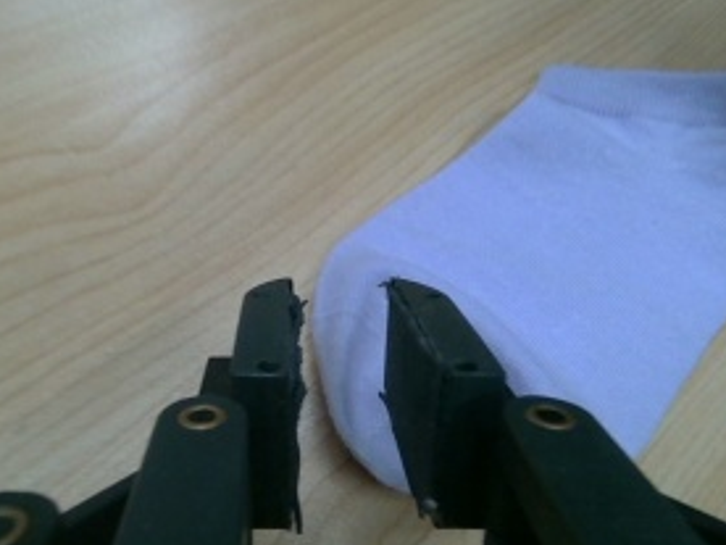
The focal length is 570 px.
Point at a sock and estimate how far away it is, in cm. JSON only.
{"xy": [595, 233], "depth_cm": 15.9}
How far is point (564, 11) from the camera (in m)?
0.223
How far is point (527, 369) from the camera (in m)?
0.131
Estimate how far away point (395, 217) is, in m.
0.156
